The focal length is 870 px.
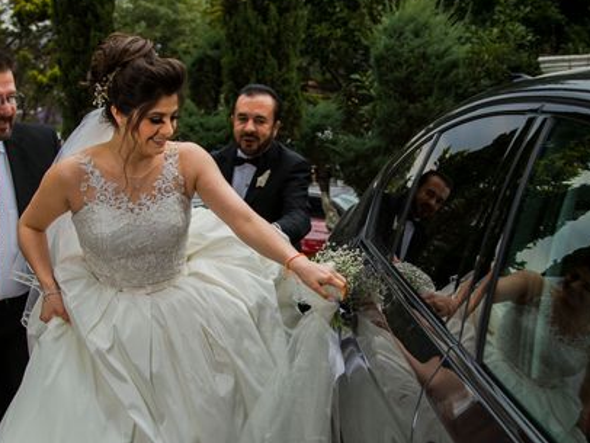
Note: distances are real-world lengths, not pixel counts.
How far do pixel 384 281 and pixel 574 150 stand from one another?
962 mm

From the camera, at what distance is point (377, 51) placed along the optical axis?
1089 centimetres

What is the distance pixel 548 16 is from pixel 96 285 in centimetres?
1286

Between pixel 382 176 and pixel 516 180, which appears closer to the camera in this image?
pixel 516 180

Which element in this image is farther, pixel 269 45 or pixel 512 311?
pixel 269 45

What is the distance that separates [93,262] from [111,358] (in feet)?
1.42

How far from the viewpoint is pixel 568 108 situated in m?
1.70

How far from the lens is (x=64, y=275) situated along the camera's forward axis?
322cm

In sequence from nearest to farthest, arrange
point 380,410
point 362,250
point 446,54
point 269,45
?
point 380,410 < point 362,250 < point 446,54 < point 269,45

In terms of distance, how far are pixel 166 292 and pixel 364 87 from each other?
43.5 feet

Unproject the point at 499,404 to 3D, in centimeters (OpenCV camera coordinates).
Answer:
(36, 32, 152)

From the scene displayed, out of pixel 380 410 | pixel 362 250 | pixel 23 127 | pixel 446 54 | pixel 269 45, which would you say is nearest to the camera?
pixel 380 410

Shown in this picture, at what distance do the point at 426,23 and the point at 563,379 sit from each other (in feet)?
32.3

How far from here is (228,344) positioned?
121 inches

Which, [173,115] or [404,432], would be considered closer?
[404,432]

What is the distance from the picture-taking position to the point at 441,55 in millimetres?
10814

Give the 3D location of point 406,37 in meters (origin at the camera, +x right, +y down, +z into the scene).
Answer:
(1.36, -2.26, 10.73)

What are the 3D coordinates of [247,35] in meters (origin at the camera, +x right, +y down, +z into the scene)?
(-0.76, -3.00, 14.25)

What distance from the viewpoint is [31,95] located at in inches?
961

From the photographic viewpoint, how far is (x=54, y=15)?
14.4m

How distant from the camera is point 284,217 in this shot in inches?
189

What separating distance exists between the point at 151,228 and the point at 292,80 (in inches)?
449

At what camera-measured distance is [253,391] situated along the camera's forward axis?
9.97 ft
